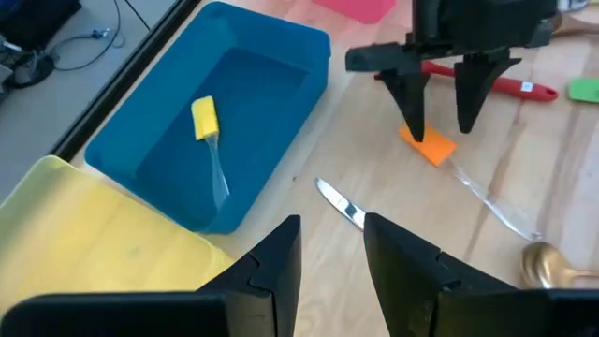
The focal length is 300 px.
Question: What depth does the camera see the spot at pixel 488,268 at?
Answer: 0.278 m

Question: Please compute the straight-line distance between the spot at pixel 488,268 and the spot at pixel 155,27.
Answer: 0.539 m

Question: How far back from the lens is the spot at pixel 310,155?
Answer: 0.355 m

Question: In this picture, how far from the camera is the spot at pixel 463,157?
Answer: 0.322 m

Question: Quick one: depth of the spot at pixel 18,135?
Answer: 1.655 m

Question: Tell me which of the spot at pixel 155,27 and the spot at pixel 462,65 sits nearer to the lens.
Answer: the spot at pixel 462,65

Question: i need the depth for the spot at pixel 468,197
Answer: 0.306 m

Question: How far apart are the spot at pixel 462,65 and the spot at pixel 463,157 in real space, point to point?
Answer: 0.094 m

